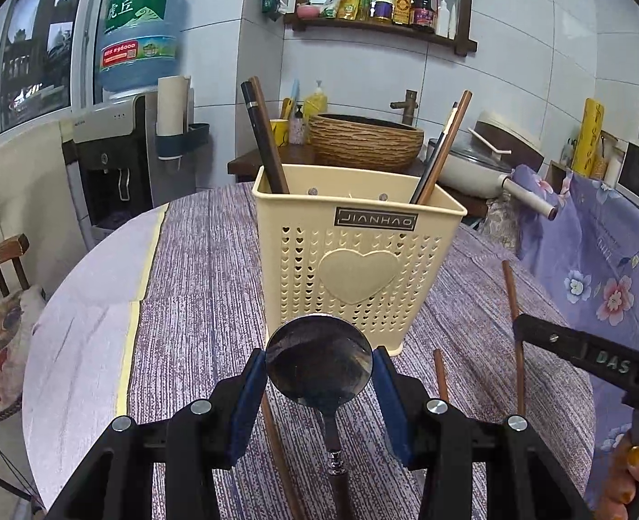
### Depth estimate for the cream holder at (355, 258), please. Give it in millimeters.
Roughly 184 mm from the viewpoint.

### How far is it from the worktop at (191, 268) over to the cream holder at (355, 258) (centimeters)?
roughly 24.4 cm

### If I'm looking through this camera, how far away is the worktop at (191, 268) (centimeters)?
Roughly 33.8 cm from the viewpoint.

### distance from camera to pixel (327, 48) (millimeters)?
Roughly 921 mm.

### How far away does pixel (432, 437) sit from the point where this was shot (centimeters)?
The depth is 6.3 cm.

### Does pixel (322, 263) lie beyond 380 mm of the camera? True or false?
False.

